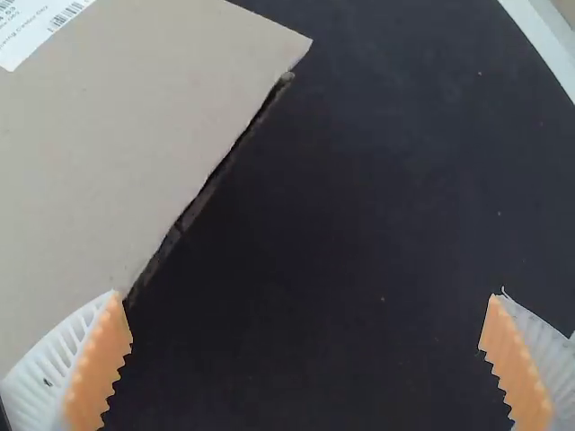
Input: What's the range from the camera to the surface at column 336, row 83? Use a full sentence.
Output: Judging by eye, the surface at column 336, row 83 is 12.4 in from the camera.
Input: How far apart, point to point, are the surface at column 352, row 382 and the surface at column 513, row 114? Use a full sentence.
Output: The surface at column 513, row 114 lies at a distance from the surface at column 352, row 382 of about 11.1 in.
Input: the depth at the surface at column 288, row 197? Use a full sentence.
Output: The z-distance from the camera to the surface at column 288, row 197 is 10.6 in.
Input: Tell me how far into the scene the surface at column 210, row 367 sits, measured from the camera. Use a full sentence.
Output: Relative to the camera, the surface at column 210, row 367 sits at a depth of 8.6 in.
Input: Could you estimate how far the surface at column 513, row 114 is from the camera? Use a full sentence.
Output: The surface at column 513, row 114 lies at roughly 15.6 in from the camera.
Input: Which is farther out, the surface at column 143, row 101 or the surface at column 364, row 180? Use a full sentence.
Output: In this photo, of the surface at column 143, row 101 and the surface at column 364, row 180, the more distant one is the surface at column 364, row 180.
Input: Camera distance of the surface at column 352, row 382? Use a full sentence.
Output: Seen from the camera, the surface at column 352, row 382 lies at a depth of 9.7 in.
